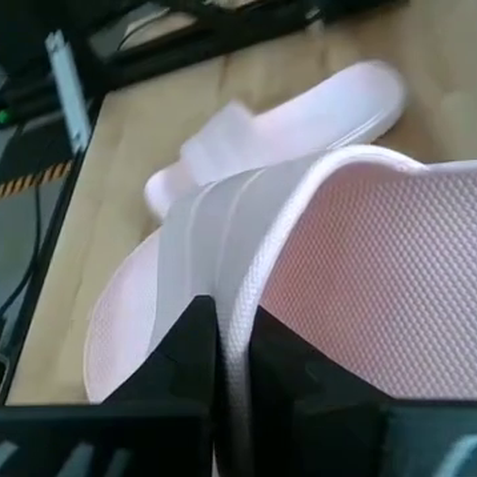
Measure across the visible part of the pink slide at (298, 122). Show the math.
Actual size ~ 24.6 cm
Edge pixels: (149, 178), (403, 84)
Size in pixels = sqrt((403 - 149)**2 + (178 - 84)**2) = 271 px
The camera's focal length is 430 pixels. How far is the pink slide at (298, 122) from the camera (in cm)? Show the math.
Distance from the camera = focal length * actual size / size in pixels = 430 * 24.6 / 271 = 39.0 cm
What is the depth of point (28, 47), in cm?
67.5
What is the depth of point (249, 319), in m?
0.087
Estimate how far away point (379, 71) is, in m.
0.384
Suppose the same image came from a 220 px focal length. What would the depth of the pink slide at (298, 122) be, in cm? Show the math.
Distance from the camera = focal length * actual size / size in pixels = 220 * 24.6 / 271 = 20.0 cm
